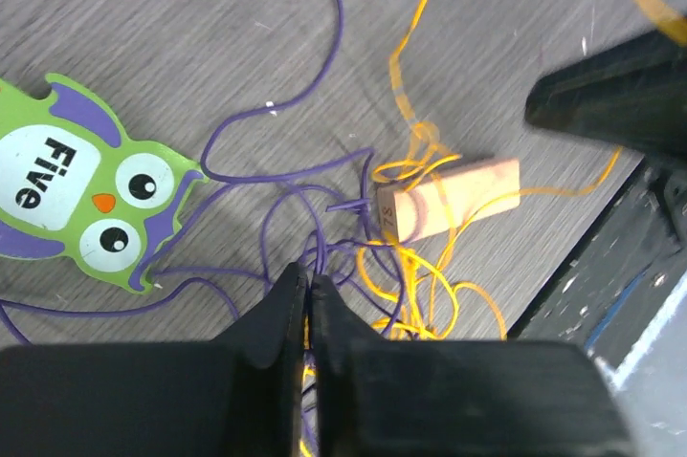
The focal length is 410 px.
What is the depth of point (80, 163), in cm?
12.2
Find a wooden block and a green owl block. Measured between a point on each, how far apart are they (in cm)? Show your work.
Wooden block: at (477, 182), depth: about 19.5 cm
Green owl block: at (75, 189), depth: about 12.2 cm
Offset across the image: about 14.9 cm
Depth offset = 19.5 - 12.2 = 7.3 cm
Total distance = sqrt(offset across the image^2 + depth offset^2) = sqrt(14.9^2 + 7.3^2) = 16.6 cm
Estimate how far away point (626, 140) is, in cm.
11.5
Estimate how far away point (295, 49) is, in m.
0.160
